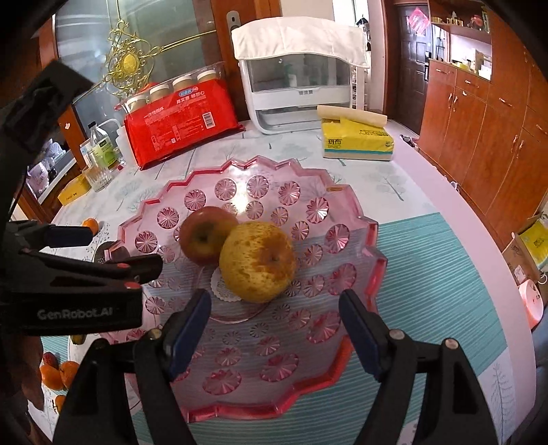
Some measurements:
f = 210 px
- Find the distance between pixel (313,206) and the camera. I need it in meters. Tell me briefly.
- Close to 0.223 m.
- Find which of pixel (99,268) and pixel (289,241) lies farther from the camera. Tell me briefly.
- Pixel (289,241) is more distant.
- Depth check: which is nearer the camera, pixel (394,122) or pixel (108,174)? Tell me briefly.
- Pixel (108,174) is closer to the camera.
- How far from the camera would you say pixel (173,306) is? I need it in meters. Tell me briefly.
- 0.193 m or so.
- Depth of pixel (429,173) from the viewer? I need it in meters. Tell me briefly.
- About 0.312 m from the camera.
